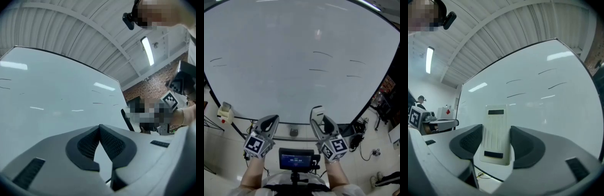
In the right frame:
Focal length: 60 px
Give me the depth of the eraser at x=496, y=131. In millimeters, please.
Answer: Looks like 86 millimeters.
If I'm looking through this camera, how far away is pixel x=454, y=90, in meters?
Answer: It's about 2.097 meters away.
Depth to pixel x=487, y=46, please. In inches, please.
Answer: Roughly 42.7 inches from the viewpoint.
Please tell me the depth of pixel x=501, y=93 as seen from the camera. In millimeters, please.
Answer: 331 millimeters, roughly.
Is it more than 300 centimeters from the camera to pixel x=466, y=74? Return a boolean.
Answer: false
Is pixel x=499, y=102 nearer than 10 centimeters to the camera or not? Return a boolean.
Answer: false
